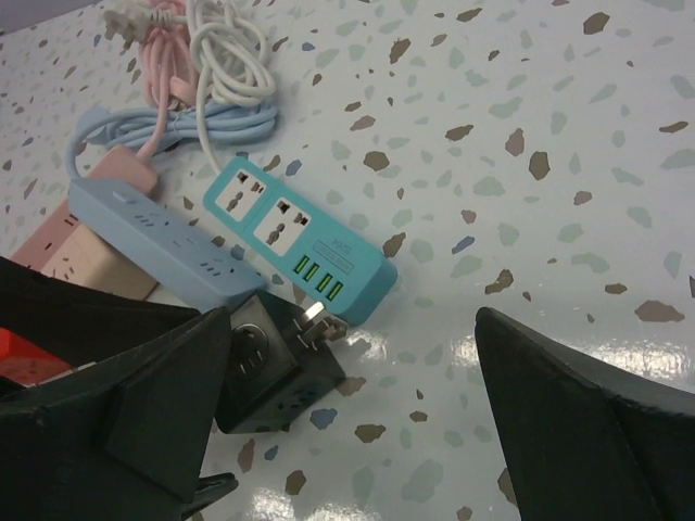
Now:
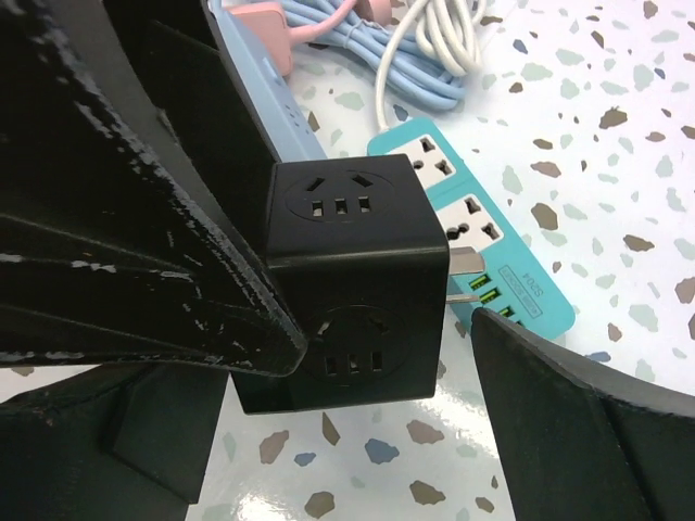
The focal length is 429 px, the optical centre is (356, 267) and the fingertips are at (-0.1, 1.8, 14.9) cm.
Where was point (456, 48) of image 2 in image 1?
[239, 88]
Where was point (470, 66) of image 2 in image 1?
[260, 92]
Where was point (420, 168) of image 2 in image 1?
[241, 198]
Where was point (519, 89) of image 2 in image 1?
[319, 78]
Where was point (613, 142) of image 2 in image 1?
[406, 68]
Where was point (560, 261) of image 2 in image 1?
[402, 186]
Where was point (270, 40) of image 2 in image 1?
[124, 173]
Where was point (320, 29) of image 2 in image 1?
[155, 139]
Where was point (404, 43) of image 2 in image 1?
[211, 109]
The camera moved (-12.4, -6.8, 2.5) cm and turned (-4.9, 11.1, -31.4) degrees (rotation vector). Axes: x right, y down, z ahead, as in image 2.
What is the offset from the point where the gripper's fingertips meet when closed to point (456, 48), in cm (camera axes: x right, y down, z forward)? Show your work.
Match in image 1: (239, 88)
Lens distortion: small
Corrected for the turn = (239, 88) rotated by (4.9, -11.1, 31.4) degrees = (276, -28)
Shift in x = 276 - 456 = -180 px
Pixels from centre = 276 - 356 = -80 px
Depth = (focal length × move right - pixels from centre × move ahead) / shift = (429 × (-12.4) - (-80) × 2.5) / (-180) = (-5319.6 - (-200)) / (-180) = -5119.6 / (-180) = 28.4 cm
Right of the camera ≈ 6.7 cm
Down from the camera ≈ -14.7 cm
From the fingertips = (right, down, depth) - fingertips = (6.7, -14.7, 28.4) - (-0.1, 1.8, 14.9) = (6.8, -16.5, 13.5) cm
If I closed now, would that point be between the fingertips? no
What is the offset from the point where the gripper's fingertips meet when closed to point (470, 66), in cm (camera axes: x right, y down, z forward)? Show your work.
Match in image 1: (260, 92)
Lens distortion: small
Corrected for the turn = (260, 92) rotated by (4.9, -11.1, 31.4) degrees = (294, -9)
Shift in x = 294 - 470 = -176 px
Pixels from centre = 294 - 356 = -62 px
Depth = (focal length × move right - pixels from centre × move ahead) / shift = (429 × (-12.4) - (-62) × 2.5) / (-176) = (-5319.6 - (-155)) / (-176) = -5164.6 / (-176) = 29.3 cm
Right of the camera = (x - centre x) × depth / focal length = (470 - 356) × 29.3 / 429 = 7.8 cm
Down from the camera = (y - centre y) × depth / focal length = (66 - 267) × 29.3 / 429 = -13.7 cm
From the fingertips = (right, down, depth) - fingertips = (7.8, -13.7, 29.3) - (-0.1, 1.8, 14.9) = (7.9, -15.5, 14.4) cm
If I closed now, would that point be between the fingertips? no
